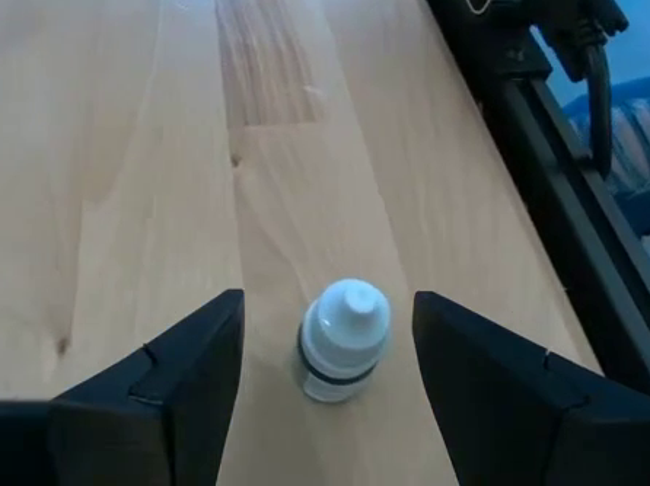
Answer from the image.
[request] sideways move needed to align with the small white bottle at (x=344, y=344)? Give it in centimetres.
[reply] right 0.2 centimeters
